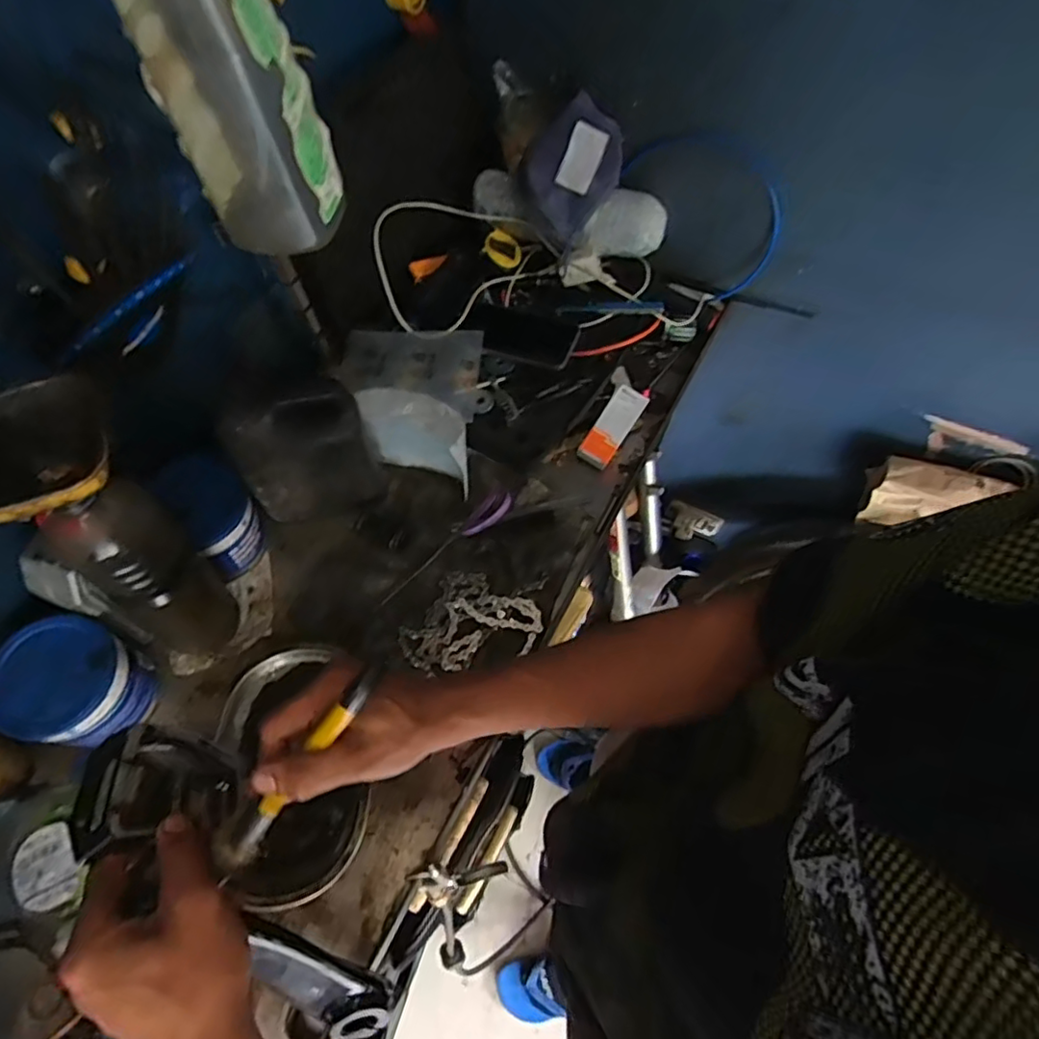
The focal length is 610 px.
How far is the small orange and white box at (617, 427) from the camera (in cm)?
75.0
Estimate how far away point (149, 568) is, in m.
0.51
